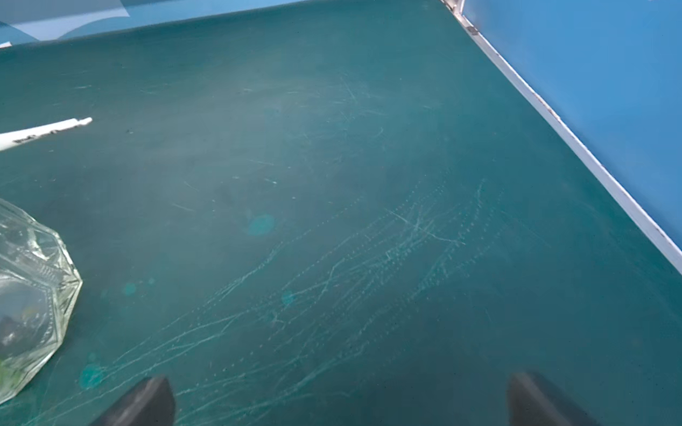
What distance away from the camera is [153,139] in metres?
0.300

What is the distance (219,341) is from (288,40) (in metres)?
0.309

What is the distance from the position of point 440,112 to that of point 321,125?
0.340ft

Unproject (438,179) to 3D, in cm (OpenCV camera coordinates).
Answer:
(7.2, -2.4, 26.8)

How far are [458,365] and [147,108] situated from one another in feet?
1.039

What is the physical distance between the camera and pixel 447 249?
0.233 meters

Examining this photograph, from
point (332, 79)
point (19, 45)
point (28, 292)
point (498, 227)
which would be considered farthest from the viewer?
point (19, 45)

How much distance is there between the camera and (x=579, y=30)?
307 mm

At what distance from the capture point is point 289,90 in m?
0.337

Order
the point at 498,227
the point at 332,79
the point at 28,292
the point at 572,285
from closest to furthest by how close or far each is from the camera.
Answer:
the point at 28,292, the point at 572,285, the point at 498,227, the point at 332,79

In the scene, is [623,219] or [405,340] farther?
[623,219]

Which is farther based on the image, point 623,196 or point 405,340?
point 623,196

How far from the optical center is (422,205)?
0.254 meters

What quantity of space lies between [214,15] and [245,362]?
1.302 ft

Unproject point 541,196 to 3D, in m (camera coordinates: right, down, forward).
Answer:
(0.140, -0.012, 0.257)

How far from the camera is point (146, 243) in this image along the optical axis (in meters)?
0.239

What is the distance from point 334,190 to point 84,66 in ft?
1.026

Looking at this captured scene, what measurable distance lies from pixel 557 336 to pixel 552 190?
102 mm

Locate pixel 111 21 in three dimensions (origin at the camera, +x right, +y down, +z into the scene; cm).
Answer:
(-28.3, -21.9, 42.8)

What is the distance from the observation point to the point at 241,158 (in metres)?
0.284

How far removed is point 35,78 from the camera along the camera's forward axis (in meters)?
0.355

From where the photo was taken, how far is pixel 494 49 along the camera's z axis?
43.4 centimetres

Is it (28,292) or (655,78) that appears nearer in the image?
(28,292)
